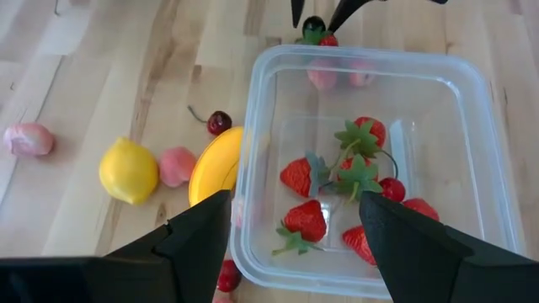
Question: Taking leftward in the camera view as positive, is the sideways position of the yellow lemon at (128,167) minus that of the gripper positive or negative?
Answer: Positive.

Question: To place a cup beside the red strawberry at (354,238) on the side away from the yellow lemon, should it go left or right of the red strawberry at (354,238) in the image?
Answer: Right.

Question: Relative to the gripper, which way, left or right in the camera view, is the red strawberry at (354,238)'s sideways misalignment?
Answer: Right.

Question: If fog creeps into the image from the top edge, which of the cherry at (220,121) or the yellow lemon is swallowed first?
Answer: The cherry.

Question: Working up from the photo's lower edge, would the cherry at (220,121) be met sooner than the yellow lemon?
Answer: No.

